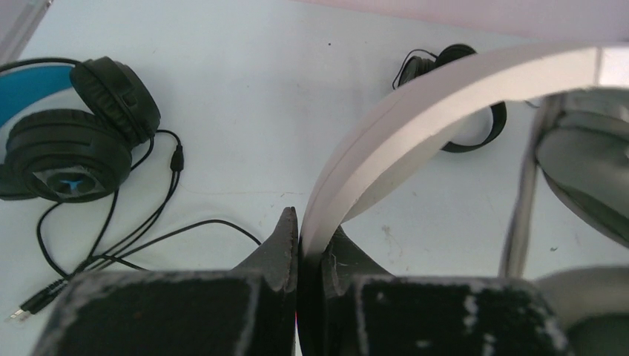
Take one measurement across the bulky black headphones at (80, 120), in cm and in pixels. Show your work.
Actual span ≈ 14.5 cm
Edges: (80, 62), (80, 202)
Apparent span = 202 - 62 = 140 px
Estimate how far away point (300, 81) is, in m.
0.494
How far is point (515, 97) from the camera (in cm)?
8.1
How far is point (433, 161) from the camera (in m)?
0.465
